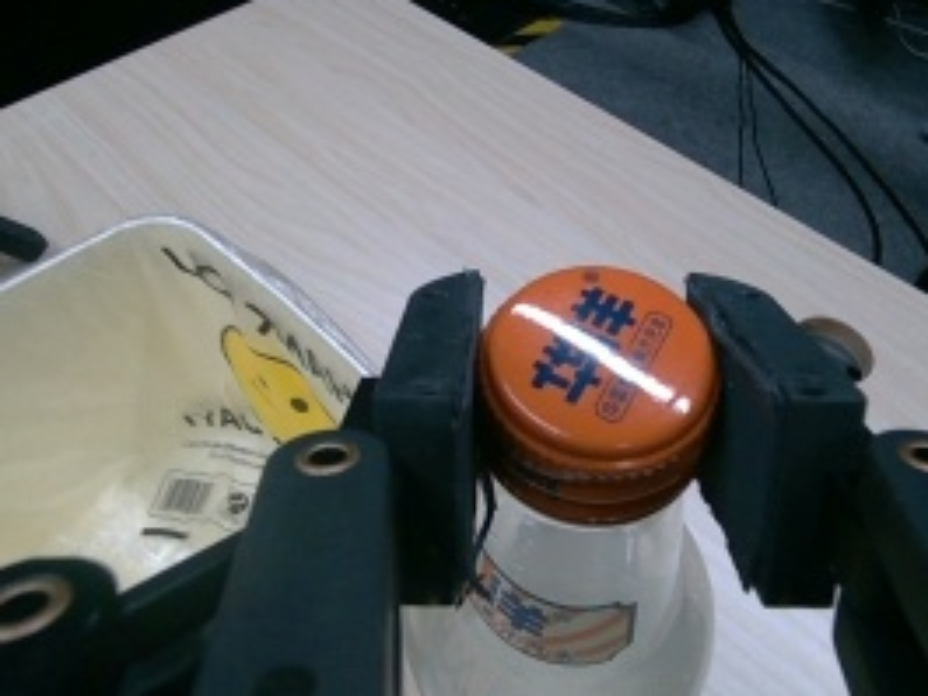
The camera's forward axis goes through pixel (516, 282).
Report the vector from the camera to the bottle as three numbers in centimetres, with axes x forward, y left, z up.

[9.7, -0.8, -4.3]

